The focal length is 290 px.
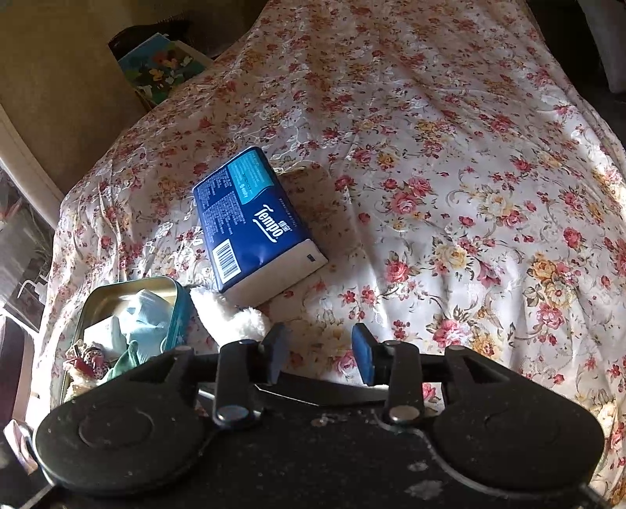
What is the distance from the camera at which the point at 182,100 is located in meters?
0.530

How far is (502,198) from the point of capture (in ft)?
0.832

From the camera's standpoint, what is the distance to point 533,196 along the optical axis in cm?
24.2

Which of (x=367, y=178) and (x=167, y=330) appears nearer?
(x=167, y=330)

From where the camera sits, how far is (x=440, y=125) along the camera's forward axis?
13.24 inches

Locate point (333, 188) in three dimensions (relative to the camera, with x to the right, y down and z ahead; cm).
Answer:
(1.4, -7.8, 32.6)

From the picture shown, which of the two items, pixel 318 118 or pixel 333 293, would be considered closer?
pixel 333 293

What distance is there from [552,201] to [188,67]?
38.90 inches

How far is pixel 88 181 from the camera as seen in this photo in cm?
40.8

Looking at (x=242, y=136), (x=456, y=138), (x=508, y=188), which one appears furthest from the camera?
(x=242, y=136)

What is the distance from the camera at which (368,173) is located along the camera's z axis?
0.324 metres

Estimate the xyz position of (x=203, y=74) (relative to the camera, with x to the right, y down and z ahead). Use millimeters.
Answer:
(-290, -451, 577)

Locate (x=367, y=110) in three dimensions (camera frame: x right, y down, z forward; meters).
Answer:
(0.071, -0.224, 0.402)

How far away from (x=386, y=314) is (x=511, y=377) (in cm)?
17.9

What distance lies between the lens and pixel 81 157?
492mm

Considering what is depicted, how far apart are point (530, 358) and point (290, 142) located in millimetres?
395

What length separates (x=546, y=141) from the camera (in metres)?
0.282

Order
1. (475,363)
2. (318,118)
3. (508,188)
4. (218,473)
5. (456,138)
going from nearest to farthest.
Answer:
1. (218,473)
2. (475,363)
3. (508,188)
4. (456,138)
5. (318,118)

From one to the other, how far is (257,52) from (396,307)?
610 millimetres

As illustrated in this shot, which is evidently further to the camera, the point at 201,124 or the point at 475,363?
the point at 201,124

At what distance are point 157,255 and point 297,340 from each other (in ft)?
0.829

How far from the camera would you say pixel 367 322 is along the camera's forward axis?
24.4 cm

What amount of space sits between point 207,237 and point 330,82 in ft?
1.247
